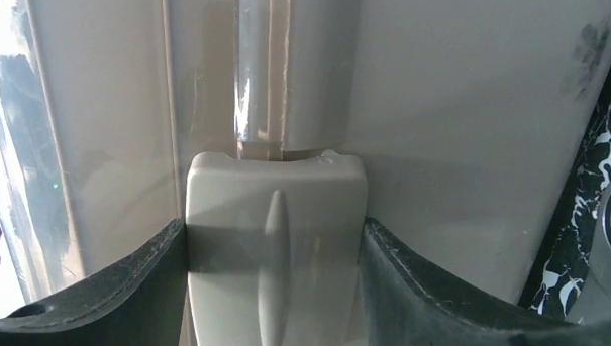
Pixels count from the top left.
What depth does the camera see the beige latch near (276, 265) at? In inches, please. Use a full sentence.
The beige latch near (276, 265) is at a depth of 5.4 in.

From this vantage point, how far off is pixel (194, 123)? In inches, please. Use a full sentence.
Measured from the camera, pixel (194, 123) is 5.9 in away.

Of the two, pixel (97, 255) and pixel (111, 339), which one is farther back? Use a full sentence.
Of pixel (97, 255) and pixel (111, 339), the one sitting further away is pixel (97, 255).

